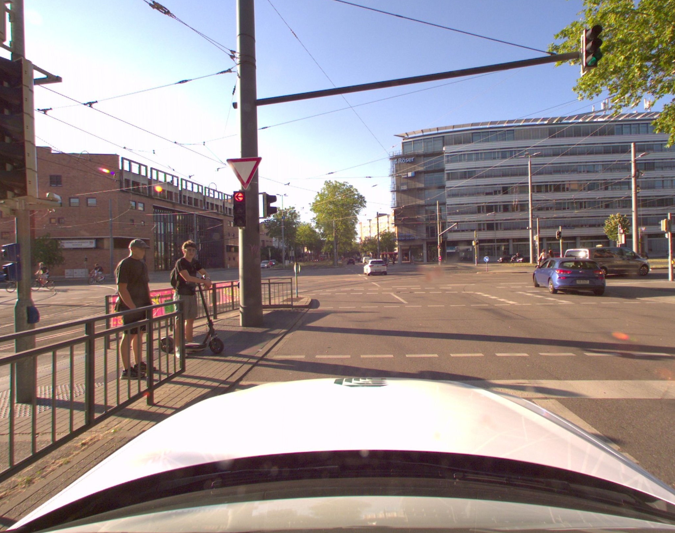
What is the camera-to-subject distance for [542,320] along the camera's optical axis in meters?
7.35

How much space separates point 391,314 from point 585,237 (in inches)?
2559

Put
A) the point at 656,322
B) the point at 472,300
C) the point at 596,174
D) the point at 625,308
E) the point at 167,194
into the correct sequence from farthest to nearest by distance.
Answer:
1. the point at 167,194
2. the point at 596,174
3. the point at 472,300
4. the point at 625,308
5. the point at 656,322

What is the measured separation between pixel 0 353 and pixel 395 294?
36.9 ft

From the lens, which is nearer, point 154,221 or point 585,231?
point 585,231

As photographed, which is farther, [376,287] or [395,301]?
[376,287]

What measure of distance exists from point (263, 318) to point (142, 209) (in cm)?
6355

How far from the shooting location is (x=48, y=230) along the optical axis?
54.6m

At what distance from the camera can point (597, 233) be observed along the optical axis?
2137 inches

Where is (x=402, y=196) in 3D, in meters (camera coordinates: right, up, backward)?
(13.25, 14.04, -63.23)

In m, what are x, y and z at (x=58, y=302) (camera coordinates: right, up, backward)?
(-12.82, -1.61, -15.61)

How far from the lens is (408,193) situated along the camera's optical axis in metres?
62.6

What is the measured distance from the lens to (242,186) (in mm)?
7607

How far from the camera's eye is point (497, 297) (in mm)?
11503

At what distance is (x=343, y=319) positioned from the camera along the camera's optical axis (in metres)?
8.21

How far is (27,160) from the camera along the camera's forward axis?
11.2ft

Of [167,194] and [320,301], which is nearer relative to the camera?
[320,301]

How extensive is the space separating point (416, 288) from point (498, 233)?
161 ft

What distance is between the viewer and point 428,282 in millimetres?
18675

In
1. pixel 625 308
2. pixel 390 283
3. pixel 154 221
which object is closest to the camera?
pixel 625 308

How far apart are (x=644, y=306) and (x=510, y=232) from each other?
174 feet

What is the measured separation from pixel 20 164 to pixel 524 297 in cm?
1306

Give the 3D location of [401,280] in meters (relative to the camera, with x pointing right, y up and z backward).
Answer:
(4.31, -0.90, -20.91)
